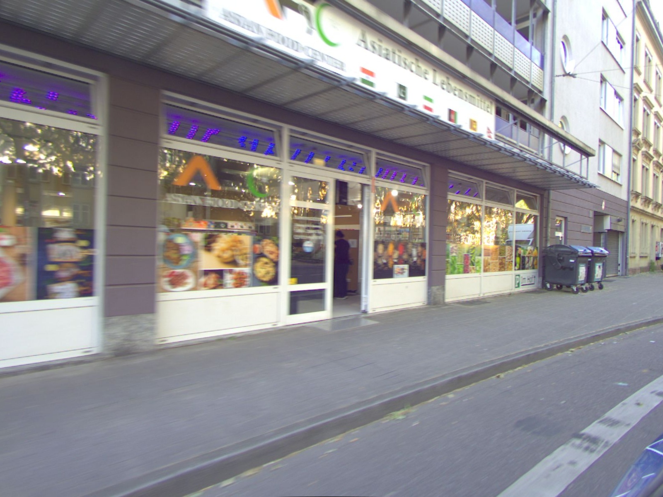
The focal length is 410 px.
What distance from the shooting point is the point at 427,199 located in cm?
887

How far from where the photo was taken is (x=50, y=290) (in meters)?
4.16

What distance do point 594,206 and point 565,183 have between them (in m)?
5.96

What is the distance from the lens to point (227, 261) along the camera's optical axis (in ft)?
18.1

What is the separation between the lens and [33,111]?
13.2 feet

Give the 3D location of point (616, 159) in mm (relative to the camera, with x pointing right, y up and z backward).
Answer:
(13530, 4065, -19571)

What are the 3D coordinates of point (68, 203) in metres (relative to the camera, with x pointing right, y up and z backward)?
(-2.75, 0.45, -4.28)

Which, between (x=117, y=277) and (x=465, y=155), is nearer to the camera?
(x=117, y=277)

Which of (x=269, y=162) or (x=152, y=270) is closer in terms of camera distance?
(x=152, y=270)

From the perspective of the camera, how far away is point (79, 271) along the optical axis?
4323mm

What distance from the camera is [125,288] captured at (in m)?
4.55

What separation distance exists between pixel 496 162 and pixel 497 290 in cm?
342

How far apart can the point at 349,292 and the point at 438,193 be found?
11.0 ft

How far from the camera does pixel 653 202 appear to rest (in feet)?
85.7

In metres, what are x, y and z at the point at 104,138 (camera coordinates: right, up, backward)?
(-2.48, 1.16, -4.46)

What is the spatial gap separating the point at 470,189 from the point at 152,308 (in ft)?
31.5

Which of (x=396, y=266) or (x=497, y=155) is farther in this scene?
(x=497, y=155)

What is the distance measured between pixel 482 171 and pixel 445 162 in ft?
5.81

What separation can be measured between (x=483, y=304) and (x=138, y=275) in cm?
727

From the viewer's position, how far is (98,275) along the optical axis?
176 inches

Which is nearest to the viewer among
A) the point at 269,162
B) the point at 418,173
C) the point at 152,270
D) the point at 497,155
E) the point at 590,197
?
the point at 152,270

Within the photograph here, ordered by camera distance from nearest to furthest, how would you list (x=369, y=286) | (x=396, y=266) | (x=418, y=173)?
(x=369, y=286) → (x=396, y=266) → (x=418, y=173)

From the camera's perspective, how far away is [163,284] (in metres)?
4.96
